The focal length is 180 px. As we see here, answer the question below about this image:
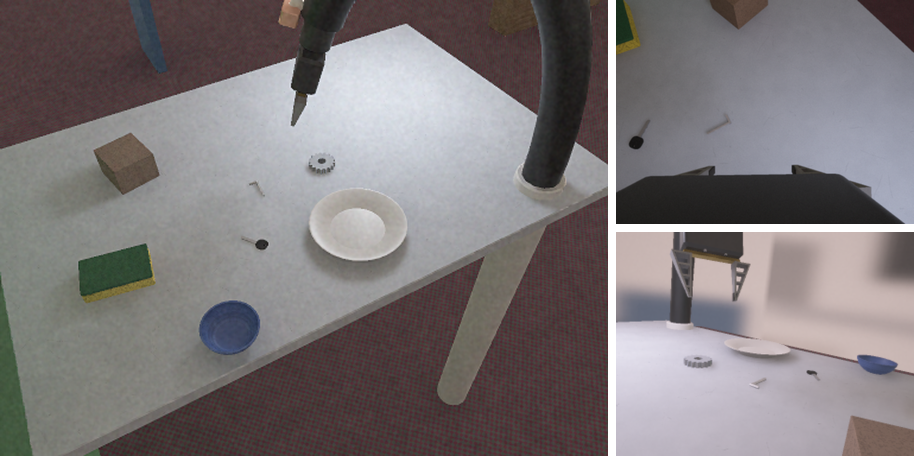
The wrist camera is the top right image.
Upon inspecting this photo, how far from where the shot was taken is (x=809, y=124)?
304mm

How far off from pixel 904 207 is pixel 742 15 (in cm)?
42.3

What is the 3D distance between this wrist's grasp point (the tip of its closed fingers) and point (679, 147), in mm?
189

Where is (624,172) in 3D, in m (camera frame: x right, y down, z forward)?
(-0.227, 0.097, 0.284)

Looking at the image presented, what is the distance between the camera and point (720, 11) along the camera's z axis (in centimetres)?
36.2

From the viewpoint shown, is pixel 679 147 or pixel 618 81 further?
pixel 618 81

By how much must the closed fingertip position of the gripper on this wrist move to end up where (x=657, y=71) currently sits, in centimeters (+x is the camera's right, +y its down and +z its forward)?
(-19.6, -13.0, 17.7)

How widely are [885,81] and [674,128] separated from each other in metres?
0.390

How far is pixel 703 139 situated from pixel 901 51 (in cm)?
40.7

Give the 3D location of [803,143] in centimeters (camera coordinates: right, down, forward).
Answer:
(6.5, 5.3, 29.4)

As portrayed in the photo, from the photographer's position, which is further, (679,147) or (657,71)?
(657,71)

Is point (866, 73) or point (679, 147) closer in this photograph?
point (679, 147)

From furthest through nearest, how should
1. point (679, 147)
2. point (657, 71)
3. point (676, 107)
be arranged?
1. point (657, 71)
2. point (676, 107)
3. point (679, 147)

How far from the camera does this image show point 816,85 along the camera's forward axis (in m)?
0.324

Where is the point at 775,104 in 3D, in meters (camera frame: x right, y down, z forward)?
(0.019, -0.013, 0.315)

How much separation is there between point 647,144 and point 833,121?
0.319 meters

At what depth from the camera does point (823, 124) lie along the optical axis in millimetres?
303

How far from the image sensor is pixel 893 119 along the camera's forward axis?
1.000ft

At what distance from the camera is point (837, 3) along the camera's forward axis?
0.380m

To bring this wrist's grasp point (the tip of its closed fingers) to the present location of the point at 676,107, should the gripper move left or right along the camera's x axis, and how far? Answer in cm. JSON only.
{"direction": "left", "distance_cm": 14.8}

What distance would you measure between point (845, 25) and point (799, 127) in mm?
238

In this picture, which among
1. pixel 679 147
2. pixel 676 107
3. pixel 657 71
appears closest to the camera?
pixel 679 147

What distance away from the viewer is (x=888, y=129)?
0.300m

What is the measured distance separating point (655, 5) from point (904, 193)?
58.6 cm

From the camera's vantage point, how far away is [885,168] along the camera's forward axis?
0.282 m

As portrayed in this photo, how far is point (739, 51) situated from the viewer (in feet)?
1.140
